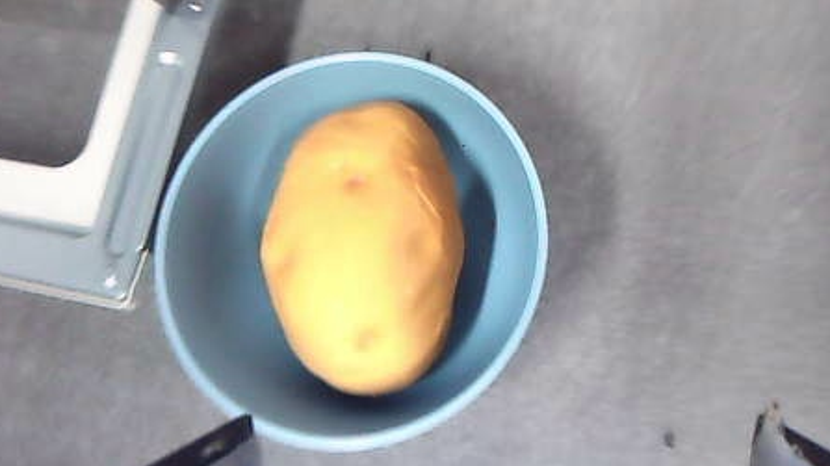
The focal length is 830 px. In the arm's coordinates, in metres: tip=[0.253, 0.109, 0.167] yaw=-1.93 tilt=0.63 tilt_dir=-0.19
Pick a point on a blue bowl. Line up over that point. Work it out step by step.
Blue bowl: pixel (214, 301)
Where the gripper would land: (556, 464)
Offset right in the image ≈ -0.109 m
Offset up in the image ≈ 0.050 m
Image right, in the arm's axes = (cos(yaw), sin(yaw)) = (cos(-1.93), sin(-1.93)) = (-0.352, -0.936)
Image up, in the arm's axes = (-sin(yaw), cos(yaw)) = (0.936, -0.352)
Move = offset right × image right + offset up × image up = -0.109 × (-0.352, -0.936) + 0.050 × (0.936, -0.352) = (0.085, 0.084) m
Target = tip + move = (0.253, 0.109) + (0.085, 0.084) = (0.338, 0.193) m
Length of the move = √(0.085² + 0.084²) = 0.120 m
Lined up before moving (within 0.02 m)? 0.120 ≥ 0.02, so no
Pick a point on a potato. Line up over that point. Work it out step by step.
Potato: pixel (363, 240)
Where the gripper would land: (556, 464)
Offset right in the image ≈ -0.055 m
Offset up in the image ≈ 0.064 m
Image right, in the arm's axes = (cos(yaw), sin(yaw)) = (cos(-1.93), sin(-1.93)) = (-0.352, -0.936)
Image up, in the arm's axes = (-sin(yaw), cos(yaw)) = (0.936, -0.352)
Move = offset right × image right + offset up × image up = -0.055 × (-0.352, -0.936) + 0.064 × (0.936, -0.352) = (0.079, 0.029) m
Target = tip + move = (0.253, 0.109) + (0.079, 0.029) = (0.332, 0.138) m
Length of the move = √(0.079² + 0.029²) = 0.084 m
Lined up before moving (within 0.02 m)? 0.084 ≥ 0.02, so no
